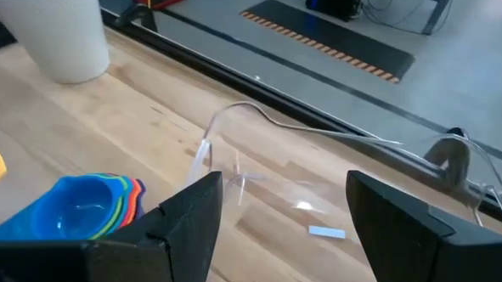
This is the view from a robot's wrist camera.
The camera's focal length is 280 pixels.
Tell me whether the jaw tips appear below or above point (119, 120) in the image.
below
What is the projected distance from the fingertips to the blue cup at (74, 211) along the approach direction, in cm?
11
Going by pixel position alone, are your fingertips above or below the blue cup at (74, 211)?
above
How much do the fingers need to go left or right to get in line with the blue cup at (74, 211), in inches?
7 to the left
